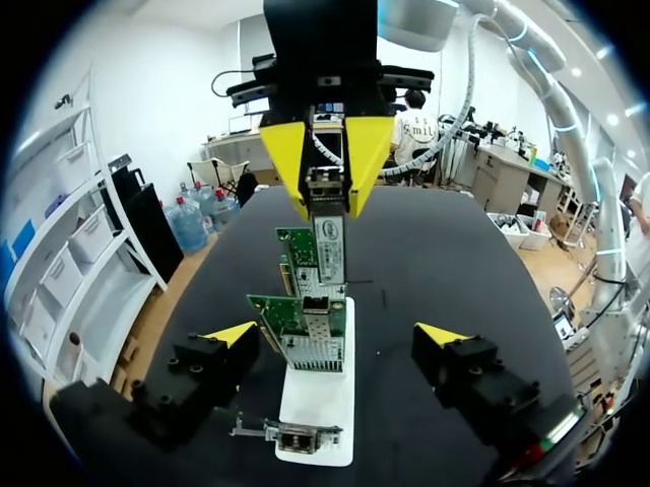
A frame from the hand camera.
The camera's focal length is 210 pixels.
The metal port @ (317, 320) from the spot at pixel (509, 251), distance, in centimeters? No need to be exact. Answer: about 49 cm
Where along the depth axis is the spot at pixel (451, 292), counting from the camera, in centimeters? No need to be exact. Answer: about 31 cm
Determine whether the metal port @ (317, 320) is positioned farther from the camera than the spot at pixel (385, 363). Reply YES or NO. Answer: NO
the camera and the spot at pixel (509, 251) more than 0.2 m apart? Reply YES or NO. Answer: YES
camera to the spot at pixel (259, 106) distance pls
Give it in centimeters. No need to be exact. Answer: about 245 cm
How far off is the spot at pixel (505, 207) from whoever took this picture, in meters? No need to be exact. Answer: about 1.50 m
